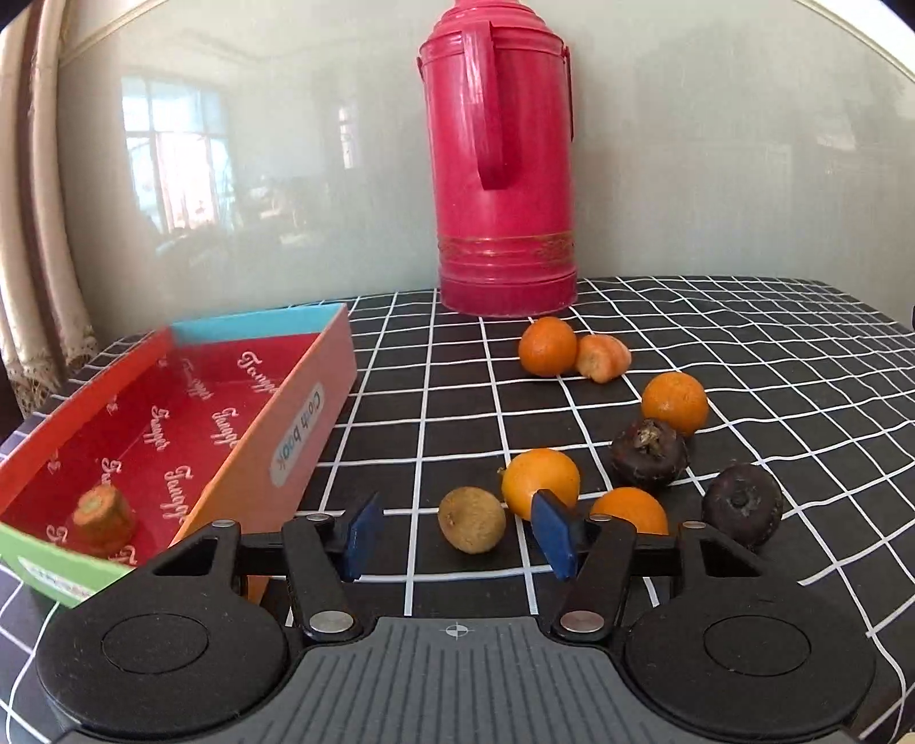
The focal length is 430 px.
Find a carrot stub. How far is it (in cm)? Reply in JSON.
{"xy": [102, 517], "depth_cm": 14.8}
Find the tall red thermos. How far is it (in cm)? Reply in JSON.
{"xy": [502, 159], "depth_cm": 31.0}
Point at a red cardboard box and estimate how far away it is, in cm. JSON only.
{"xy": [320, 400], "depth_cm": 22.8}
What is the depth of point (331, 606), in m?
0.064
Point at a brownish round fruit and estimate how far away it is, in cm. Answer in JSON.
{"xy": [470, 519], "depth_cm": 15.7}
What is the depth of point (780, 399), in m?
0.236
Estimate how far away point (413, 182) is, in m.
0.466
